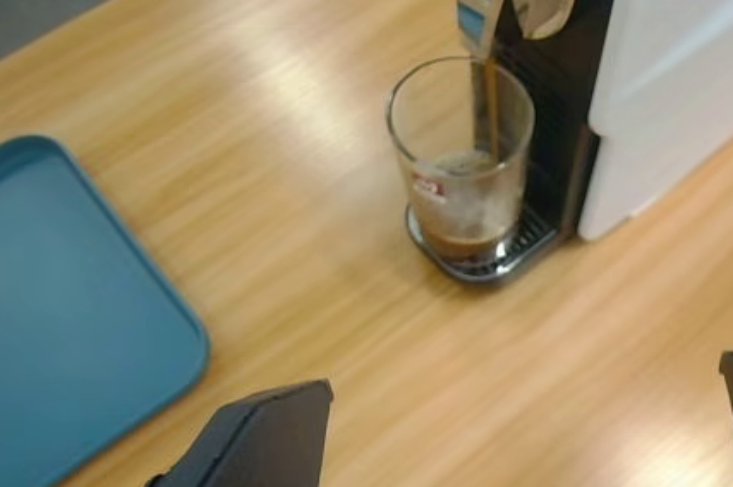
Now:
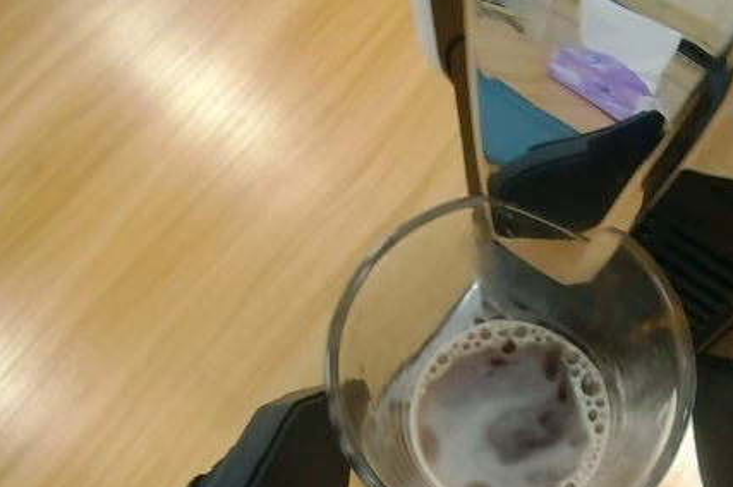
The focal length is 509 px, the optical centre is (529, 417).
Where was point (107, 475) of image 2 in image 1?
[250, 211]
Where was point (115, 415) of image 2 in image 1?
[262, 184]
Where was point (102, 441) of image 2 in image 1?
[251, 194]
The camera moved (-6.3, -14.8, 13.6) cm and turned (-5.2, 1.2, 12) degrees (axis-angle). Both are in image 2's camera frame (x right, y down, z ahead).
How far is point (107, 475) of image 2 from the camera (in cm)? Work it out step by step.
Match in image 1: (250, 211)
Lens distortion: small
Without the rotation = (250, 211) rotated by (5.2, -1.2, -12) degrees = (182, 220)
Parallax in y = 220 − 475 = -255 px
Pixels from centre = 220 − 417 = -197 px
Depth = (focal length × move down − pixels from centre × move ahead) / parallax = (509 × (-14.8) − (-197) × 13.6) / (-255) = (-7533.2 − (-2679.2)) / (-255) = -4854 / (-255) = 19.0 cm
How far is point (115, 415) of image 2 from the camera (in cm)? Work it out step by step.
Match in image 1: (262, 184)
Lens distortion: small
Without the rotation = (262, 184) rotated by (5.2, -1.2, -12) degrees = (186, 189)
Parallax in y = 189 − 415 = -226 px
Pixels from centre = 189 − 417 = -228 px
Depth = (focal length × move down − pixels from centre × move ahead) / parallax = (509 × (-14.8) − (-228) × 13.6) / (-226) = (-7533.2 − (-3100.8)) / (-226) = -4432.4 / (-226) = 19.6 cm
